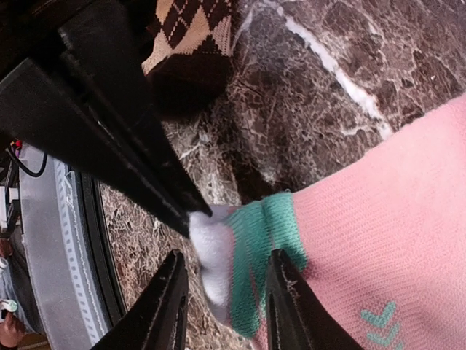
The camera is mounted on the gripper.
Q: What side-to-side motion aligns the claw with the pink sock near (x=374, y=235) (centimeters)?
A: 5.0 centimeters to the right to line up with the pink sock near (x=374, y=235).
